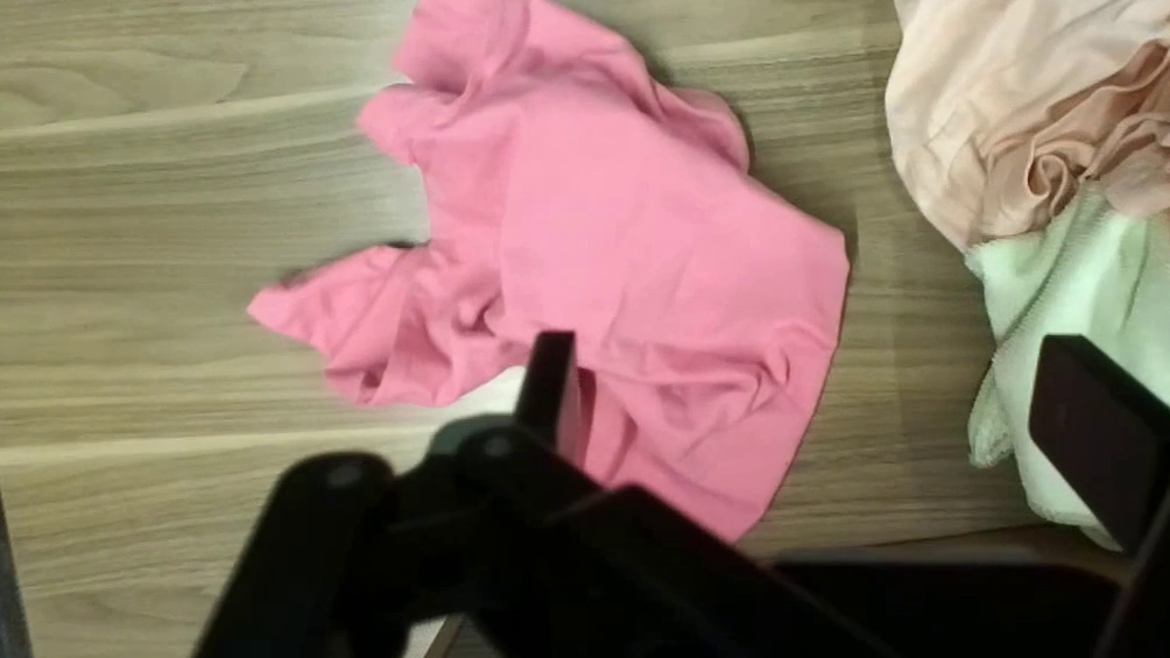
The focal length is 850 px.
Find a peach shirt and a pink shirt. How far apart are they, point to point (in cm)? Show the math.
Peach shirt: at (1134, 55), depth ~ 37.0 cm
Pink shirt: at (632, 230), depth ~ 36.9 cm
Difference in the image plane ~ 23.0 cm
Depth difference = 37.0 - 36.9 = 0.1 cm
Distance = sqrt(difference in the image plane**2 + depth difference**2) = sqrt(23.0**2 + 0.1**2) = 23.0 cm
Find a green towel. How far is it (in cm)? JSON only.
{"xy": [1134, 298], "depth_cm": 34.8}
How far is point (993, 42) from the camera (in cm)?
37.5
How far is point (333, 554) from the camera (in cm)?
9.2
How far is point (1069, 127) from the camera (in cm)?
37.6
